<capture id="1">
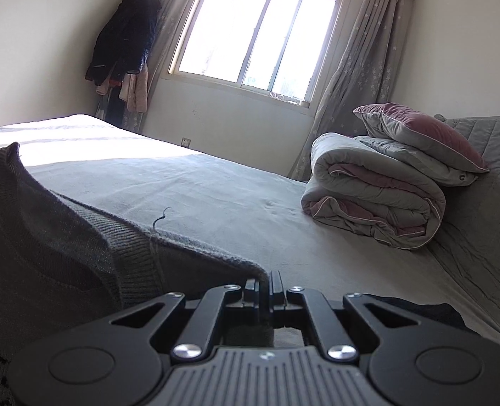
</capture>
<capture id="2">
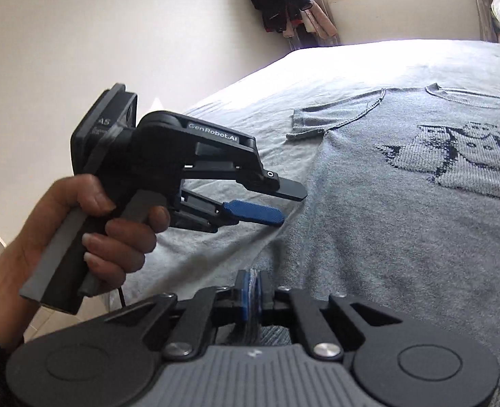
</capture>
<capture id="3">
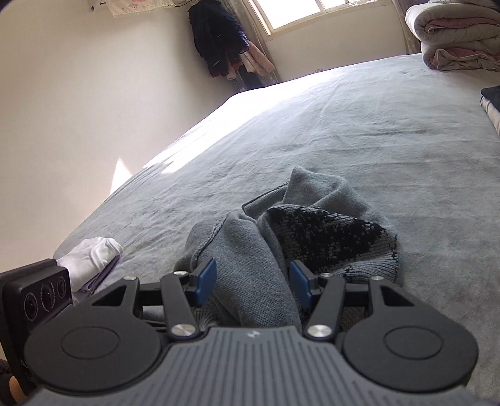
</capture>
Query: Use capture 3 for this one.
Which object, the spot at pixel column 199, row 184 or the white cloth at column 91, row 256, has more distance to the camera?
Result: The spot at pixel column 199, row 184.
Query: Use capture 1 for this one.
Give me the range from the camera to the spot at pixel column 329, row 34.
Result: ~198 cm.
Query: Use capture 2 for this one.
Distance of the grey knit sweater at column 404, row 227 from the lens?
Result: ~16 cm.
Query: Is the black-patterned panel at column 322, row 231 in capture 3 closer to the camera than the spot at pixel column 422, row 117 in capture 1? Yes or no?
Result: Yes.
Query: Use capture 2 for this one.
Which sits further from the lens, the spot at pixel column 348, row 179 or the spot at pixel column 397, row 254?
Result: The spot at pixel column 348, row 179.
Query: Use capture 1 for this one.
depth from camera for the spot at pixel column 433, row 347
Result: ~5 cm.
